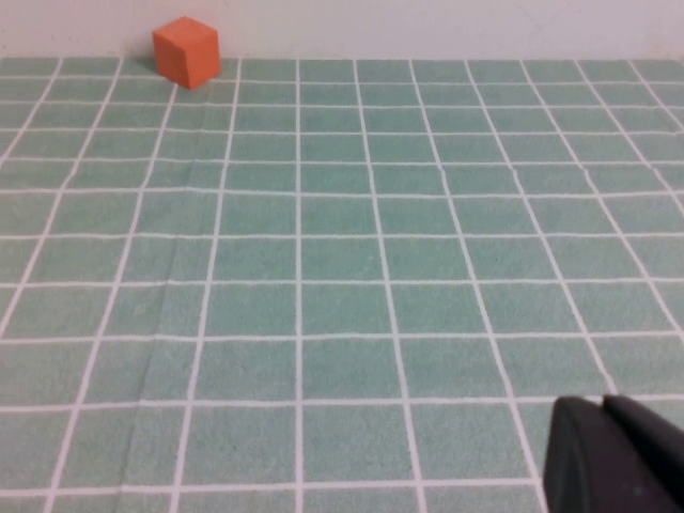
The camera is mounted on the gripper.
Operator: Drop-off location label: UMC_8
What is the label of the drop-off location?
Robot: UMC_8
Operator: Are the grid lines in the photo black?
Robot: No, the grid lines are white or pale, not black.
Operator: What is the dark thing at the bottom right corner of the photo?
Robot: It looks like part of the gripper that the camera is mounted on.
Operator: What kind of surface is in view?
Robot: A green surface with a white grid
Operator: Less than 20 cm from the camera: is that where the orange cube at (187, 50) is? Answer in JSON.
Robot: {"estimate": false}
